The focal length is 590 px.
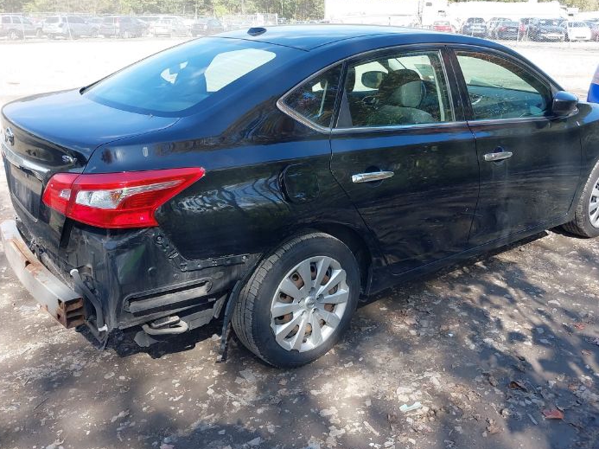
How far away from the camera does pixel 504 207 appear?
4000 millimetres

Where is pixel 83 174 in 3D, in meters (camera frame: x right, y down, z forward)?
(-0.93, -0.22, 2.55)

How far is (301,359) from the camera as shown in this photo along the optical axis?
322cm

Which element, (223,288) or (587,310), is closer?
(223,288)

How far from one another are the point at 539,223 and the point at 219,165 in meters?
2.77

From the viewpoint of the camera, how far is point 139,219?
8.39 ft

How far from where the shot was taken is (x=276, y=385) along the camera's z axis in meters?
3.14

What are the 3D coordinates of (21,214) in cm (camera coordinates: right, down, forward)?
(-150, -5, 322)

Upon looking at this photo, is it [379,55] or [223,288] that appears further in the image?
[379,55]

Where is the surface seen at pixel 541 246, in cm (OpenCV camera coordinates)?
(205, 19, 494)

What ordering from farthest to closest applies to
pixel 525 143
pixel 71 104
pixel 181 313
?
pixel 525 143 > pixel 71 104 > pixel 181 313

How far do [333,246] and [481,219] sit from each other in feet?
4.22

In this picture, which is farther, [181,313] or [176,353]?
[176,353]

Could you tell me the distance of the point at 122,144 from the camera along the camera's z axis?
2570mm

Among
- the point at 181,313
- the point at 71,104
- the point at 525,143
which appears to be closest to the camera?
the point at 181,313

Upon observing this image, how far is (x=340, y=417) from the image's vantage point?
2886 mm

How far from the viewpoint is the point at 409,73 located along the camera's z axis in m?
3.58

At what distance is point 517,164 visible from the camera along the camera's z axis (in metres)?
3.95

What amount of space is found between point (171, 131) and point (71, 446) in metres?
1.49

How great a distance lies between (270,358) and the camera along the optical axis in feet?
10.2

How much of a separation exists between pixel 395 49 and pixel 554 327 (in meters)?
1.99

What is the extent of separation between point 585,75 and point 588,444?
55.1ft

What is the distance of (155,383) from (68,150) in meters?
1.30
